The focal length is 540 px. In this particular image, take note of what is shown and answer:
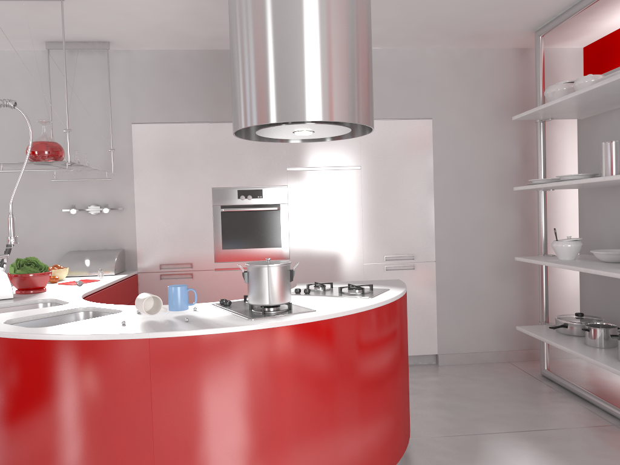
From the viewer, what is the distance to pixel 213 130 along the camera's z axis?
13.9 ft

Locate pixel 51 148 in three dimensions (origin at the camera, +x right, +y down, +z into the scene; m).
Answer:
(-1.53, -0.50, 3.17)

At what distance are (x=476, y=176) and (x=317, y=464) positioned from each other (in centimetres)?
302

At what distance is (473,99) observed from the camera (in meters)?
4.41

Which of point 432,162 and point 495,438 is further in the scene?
point 432,162

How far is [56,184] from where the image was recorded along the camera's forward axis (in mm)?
4151

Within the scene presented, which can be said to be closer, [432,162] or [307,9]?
[307,9]

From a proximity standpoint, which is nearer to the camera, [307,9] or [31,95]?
[307,9]

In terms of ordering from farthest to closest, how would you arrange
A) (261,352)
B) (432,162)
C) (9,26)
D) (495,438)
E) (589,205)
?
1. (432,162)
2. (589,205)
3. (9,26)
4. (495,438)
5. (261,352)

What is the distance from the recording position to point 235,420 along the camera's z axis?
1.95 metres

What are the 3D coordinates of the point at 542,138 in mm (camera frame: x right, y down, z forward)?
(1723, -694, 3983)

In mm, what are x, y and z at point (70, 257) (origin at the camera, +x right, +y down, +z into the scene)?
(-1774, 182, 3978)

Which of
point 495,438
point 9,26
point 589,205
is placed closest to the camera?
point 495,438

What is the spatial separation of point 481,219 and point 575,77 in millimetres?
1424

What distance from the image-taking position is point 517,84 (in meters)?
4.44

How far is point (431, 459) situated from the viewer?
9.05 feet

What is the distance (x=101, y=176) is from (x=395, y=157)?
233cm

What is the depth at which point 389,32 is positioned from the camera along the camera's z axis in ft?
13.0

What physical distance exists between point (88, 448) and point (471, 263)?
3.36 meters

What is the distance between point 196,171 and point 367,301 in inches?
90.6

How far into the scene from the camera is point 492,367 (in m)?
4.33

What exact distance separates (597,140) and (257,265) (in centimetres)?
295

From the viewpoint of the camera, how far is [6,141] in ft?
13.5
